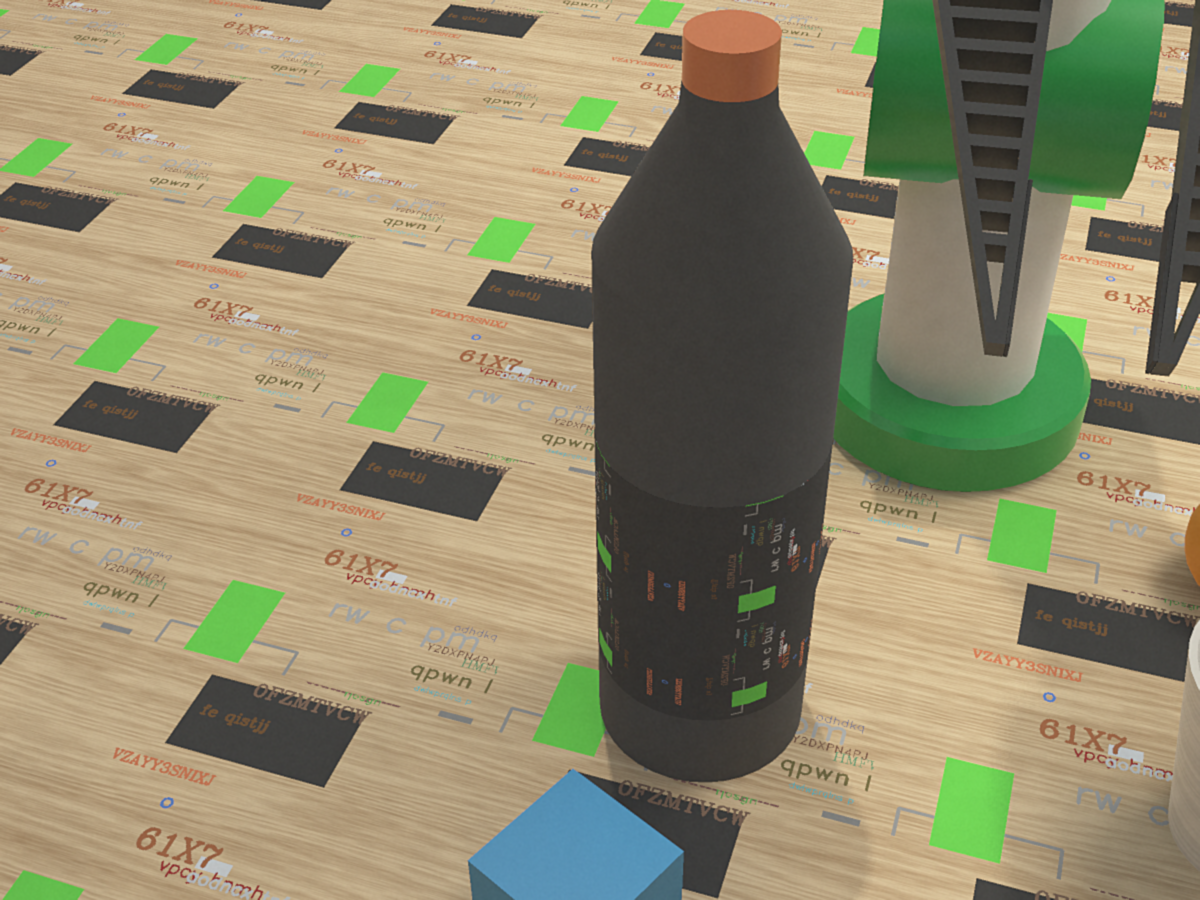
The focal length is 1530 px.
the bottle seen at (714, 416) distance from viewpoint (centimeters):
50.5
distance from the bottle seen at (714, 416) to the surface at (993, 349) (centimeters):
15.5
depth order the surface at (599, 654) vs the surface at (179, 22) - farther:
surface at (179, 22)
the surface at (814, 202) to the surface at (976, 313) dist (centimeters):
26.2
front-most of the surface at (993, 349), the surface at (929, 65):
surface at (993, 349)
